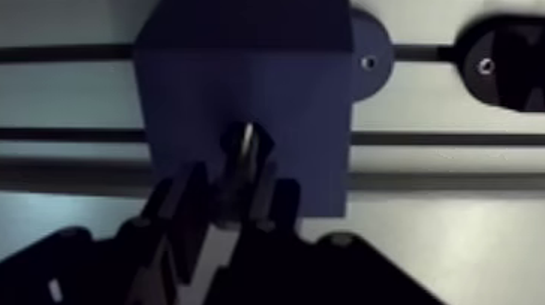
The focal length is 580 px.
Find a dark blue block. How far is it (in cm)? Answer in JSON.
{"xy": [243, 48], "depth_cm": 18.6}
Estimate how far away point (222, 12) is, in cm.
20.7
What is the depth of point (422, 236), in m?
0.321
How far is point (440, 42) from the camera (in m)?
0.260
